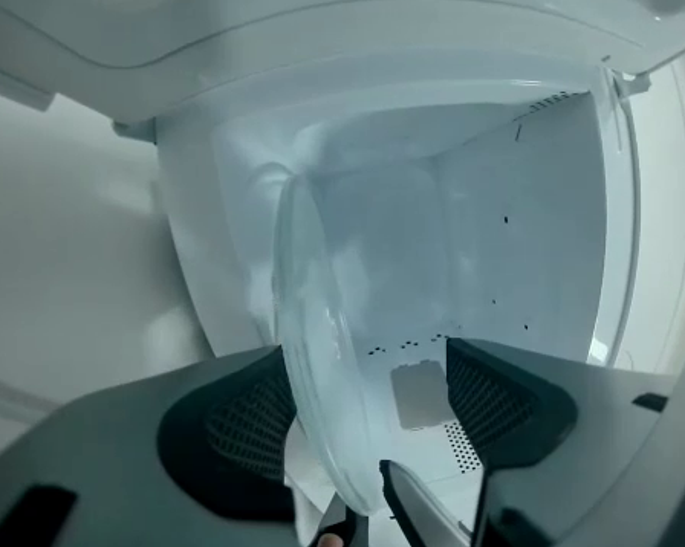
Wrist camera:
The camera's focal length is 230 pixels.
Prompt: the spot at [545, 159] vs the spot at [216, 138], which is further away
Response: spot at [545, 159]

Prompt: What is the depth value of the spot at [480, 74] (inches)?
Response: 2.2

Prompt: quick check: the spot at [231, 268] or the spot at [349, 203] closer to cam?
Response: spot at [231, 268]

